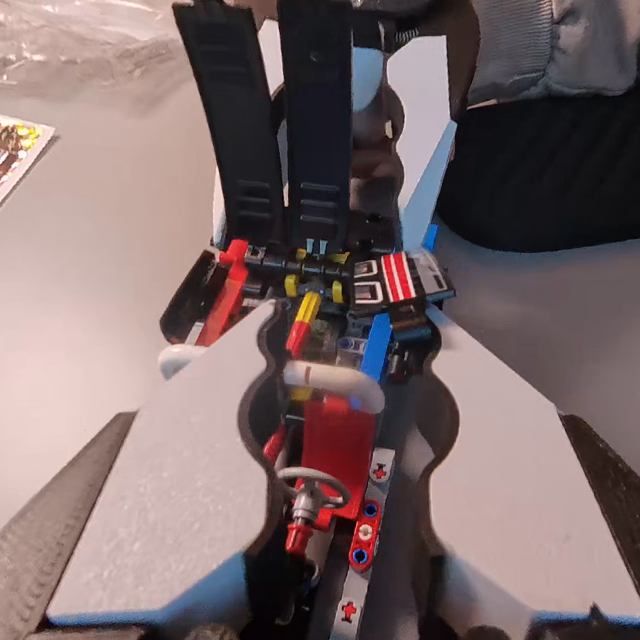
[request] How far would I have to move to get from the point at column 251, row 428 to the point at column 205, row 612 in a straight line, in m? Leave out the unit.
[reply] 0.034
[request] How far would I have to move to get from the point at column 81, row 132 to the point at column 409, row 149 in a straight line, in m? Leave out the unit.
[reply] 0.287
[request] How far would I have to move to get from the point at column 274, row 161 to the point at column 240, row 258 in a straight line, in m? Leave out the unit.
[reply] 0.033
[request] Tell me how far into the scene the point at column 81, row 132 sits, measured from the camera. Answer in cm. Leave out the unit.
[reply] 40.0
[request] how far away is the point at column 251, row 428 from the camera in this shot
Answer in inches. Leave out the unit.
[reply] 3.7
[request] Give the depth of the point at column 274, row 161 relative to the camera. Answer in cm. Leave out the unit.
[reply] 17.6
